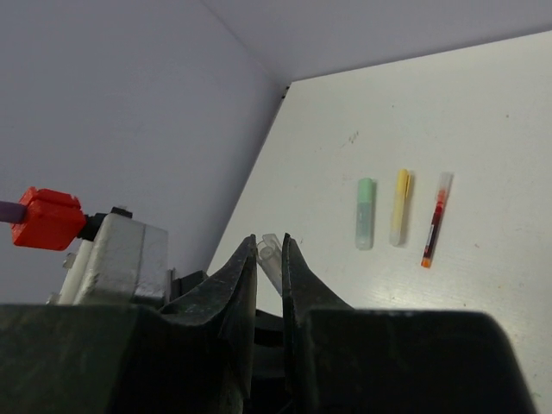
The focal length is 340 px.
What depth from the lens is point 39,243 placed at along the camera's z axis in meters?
0.123

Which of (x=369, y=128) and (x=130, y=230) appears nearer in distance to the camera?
(x=130, y=230)

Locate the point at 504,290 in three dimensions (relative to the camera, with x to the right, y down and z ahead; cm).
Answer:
(25.3, 9.7, 38.5)

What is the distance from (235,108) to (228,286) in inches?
29.59

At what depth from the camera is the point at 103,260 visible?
10.8 centimetres

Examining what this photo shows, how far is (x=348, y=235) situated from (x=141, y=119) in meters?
0.444

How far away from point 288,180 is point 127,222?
0.574 meters

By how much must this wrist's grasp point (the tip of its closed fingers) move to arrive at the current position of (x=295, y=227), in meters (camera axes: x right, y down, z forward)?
(0.028, 0.022, 0.477)

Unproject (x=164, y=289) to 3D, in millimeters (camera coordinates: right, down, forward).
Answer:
(-40, 28, 113)

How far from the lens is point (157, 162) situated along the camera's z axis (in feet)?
2.216

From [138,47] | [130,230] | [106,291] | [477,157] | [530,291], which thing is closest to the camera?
[106,291]

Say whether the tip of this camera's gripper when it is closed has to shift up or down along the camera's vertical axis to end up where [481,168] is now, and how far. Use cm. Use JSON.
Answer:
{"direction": "up", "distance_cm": 6.8}

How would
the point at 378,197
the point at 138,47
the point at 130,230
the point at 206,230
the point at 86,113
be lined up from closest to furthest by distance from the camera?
the point at 130,230, the point at 378,197, the point at 86,113, the point at 138,47, the point at 206,230

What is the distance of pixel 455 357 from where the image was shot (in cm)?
3.1

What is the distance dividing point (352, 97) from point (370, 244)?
1.050 ft

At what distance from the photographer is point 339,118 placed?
676 millimetres

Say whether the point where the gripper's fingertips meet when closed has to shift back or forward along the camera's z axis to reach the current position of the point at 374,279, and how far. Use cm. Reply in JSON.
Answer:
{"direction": "forward", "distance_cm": 33.8}

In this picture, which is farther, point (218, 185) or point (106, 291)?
point (218, 185)

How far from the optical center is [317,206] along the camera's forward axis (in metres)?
0.613

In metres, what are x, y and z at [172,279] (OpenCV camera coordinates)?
(-0.061, 0.041, 0.187)

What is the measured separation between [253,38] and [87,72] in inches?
13.87

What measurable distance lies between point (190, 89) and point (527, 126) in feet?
1.965

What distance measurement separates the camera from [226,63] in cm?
76.6

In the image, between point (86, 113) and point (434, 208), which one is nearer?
point (434, 208)

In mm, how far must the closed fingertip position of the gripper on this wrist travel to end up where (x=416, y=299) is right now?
358

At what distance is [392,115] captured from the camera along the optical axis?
1.953 feet

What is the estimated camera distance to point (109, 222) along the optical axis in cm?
12.2
